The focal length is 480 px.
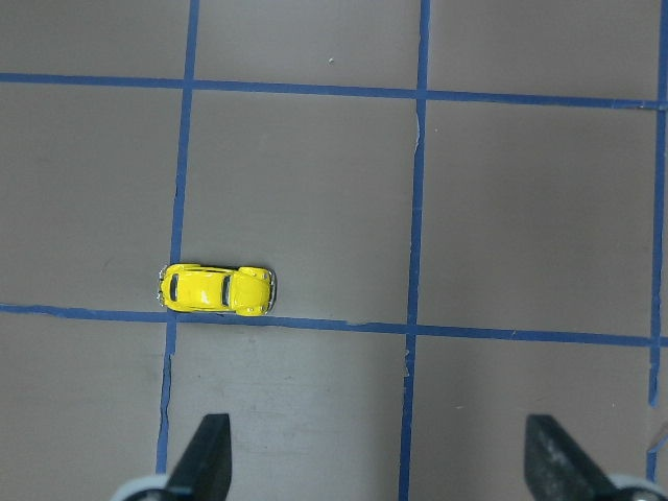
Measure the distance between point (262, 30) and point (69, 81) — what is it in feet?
0.681

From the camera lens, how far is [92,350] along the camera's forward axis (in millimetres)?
488

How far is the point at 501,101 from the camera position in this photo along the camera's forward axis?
495mm

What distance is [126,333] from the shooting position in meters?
0.488

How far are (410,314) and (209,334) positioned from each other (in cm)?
20.3

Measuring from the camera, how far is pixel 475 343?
483 millimetres

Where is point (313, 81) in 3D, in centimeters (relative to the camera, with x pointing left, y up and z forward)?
(2.4, 17.5, 49.8)

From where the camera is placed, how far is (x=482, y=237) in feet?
1.600

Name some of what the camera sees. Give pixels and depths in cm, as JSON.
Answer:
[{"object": "car", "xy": [217, 289], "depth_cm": 45.3}]

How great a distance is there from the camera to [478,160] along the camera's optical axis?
0.492m

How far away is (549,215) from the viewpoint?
1.600ft

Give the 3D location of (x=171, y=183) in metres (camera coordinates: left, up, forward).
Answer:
(0.169, 0.071, 0.495)

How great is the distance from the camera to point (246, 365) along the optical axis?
48.5cm

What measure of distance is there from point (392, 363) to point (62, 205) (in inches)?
14.70

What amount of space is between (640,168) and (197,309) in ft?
1.519
